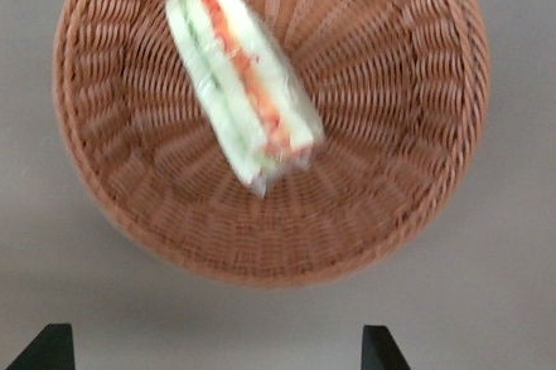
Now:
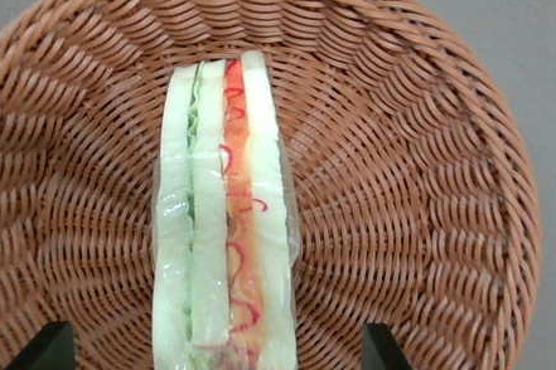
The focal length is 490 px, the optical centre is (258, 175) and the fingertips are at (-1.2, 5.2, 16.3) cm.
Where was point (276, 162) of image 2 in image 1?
[252, 28]
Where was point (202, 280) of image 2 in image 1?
[240, 118]
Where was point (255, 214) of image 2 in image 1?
[253, 66]
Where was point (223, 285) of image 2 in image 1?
[252, 115]
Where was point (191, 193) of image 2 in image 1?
[212, 74]
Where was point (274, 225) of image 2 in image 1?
[267, 67]
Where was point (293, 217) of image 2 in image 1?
[277, 56]
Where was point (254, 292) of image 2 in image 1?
[271, 110]
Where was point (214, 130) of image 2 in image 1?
[207, 27]
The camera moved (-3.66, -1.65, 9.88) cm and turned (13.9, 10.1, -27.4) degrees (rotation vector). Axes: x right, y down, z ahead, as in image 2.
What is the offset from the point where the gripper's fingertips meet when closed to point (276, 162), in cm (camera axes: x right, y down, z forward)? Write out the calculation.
In image 1: (252, 28)
Lens distortion: small
With the camera's turn undone = (252, 28) rotated by (-13.9, -10.1, 27.4) degrees = (209, 140)
Disparity in x = 209 - 276 = -67 px
Pixels from centre = 209 - 258 = -49 px
Depth = (focal length * move right - pixels from centre * move ahead) / disparity = (490 * (-3.66) - (-49) * 9.88) / (-67) = (-1793.4 - (-484.12)) / (-67) = -1309.28 / (-67) = 19.5 cm
Right of the camera = (x - centre x) * depth / focal length = (276 - 258) * 19.5 / 490 = 0.7 cm
Down from the camera = (y - centre y) * depth / focal length = (162 - 175) * 19.5 / 490 = -0.5 cm
Offset = (right, down, depth) - fingertips = (0.7, -0.5, 19.5) - (-1.2, 5.2, 16.3) = (1.9, -5.7, 3.2) cm
Between the fingers? no
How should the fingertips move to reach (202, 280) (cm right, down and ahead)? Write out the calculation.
In image 1: (240, 118)
Lens distortion: small
With the camera's turn undone = (240, 118) rotated by (-13.9, -10.1, 27.4) degrees = (156, 211)
Disparity in y = 211 - 280 = -69 px
Pixels from centre = 211 - 175 = 36 px
Depth = (focal length * move down - pixels from centre * move ahead) / disparity = (490 * (-1.65) - 36 * 9.88) / (-69) = (-808.5 - 355.68) / (-69) = -1164.18 / (-69) = 16.9 cm
Right of the camera = (x - centre x) * depth / focal length = (202 - 258) * 16.9 / 490 = -1.9 cm
Down from the camera = (y - centre y) * depth / focal length = (280 - 175) * 16.9 / 490 = 3.6 cm
Offset = (right, down, depth) - fingertips = (-1.9, 3.6, 16.9) - (-1.2, 5.2, 16.3) = (-0.7, -1.6, 0.6) cm
Between the fingers? maybe
